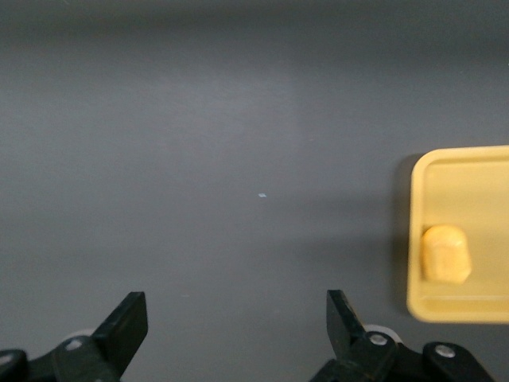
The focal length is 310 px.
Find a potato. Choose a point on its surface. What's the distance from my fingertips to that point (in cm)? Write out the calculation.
Where the fingertips would meet: at (237, 311), depth: about 16.4 cm
Potato: at (445, 253), depth: about 43.3 cm
Forward = object depth - fingertip depth = 43.3 - 16.4 = 26.9 cm
Right of the fingertips: about 27.8 cm
Down from the fingertips: about 2.1 cm
Straight-line distance = sqrt(forward^2 + right^2 + down^2) = sqrt(26.9^2 + 27.8^2 + 2.1^2) = 38.7 cm
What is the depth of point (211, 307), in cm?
53.9
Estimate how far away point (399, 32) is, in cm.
43.4
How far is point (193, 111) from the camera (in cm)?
48.3
